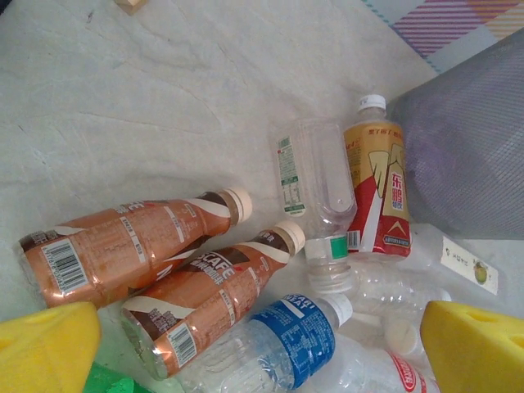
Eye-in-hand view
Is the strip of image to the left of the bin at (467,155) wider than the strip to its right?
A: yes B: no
A
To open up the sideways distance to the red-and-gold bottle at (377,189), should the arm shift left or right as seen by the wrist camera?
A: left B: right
A
